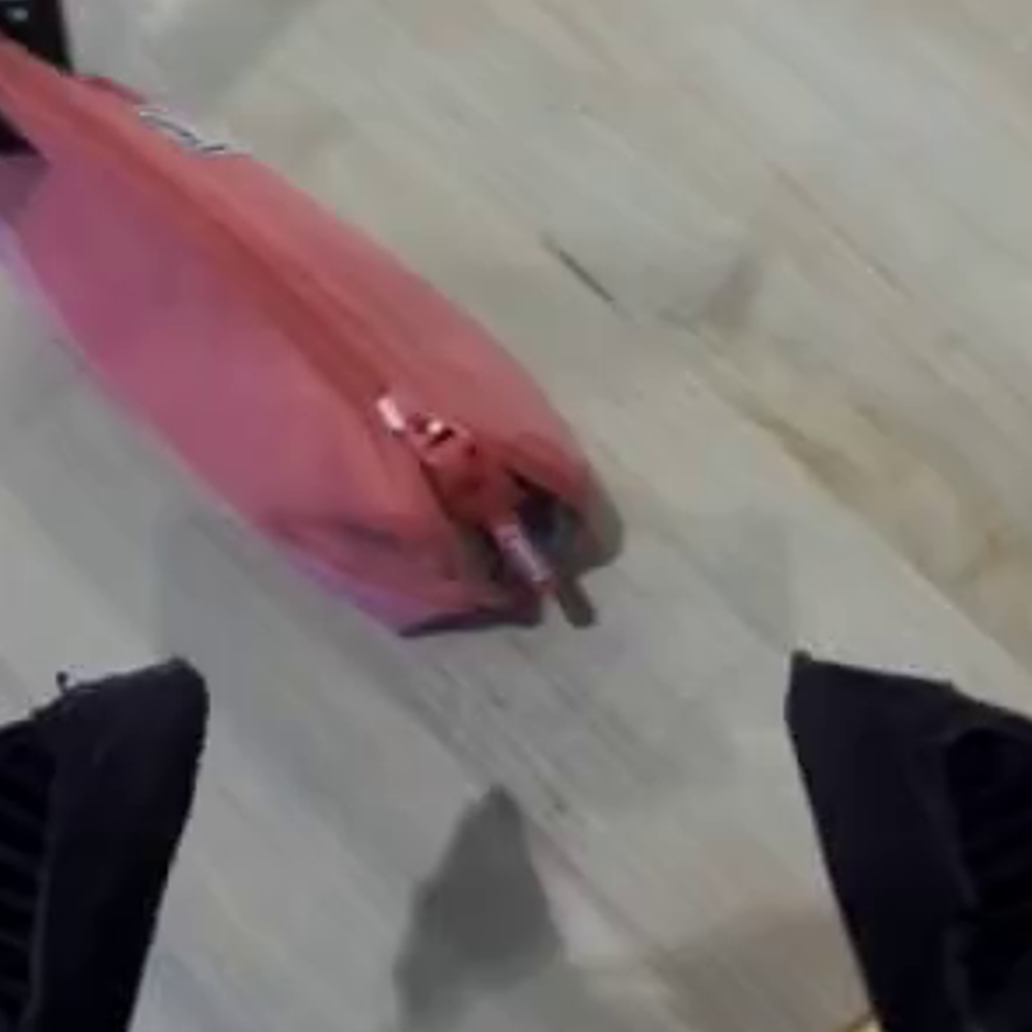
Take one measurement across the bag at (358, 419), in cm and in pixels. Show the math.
Real span ≈ 19.5 cm
Endpoints: (28, 147), (557, 583)
Span in the image = √((557 − 28)² + (583 − 147)²) = 686 px
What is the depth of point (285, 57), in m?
0.436
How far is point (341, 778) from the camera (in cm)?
38.8
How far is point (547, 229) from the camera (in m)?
0.410
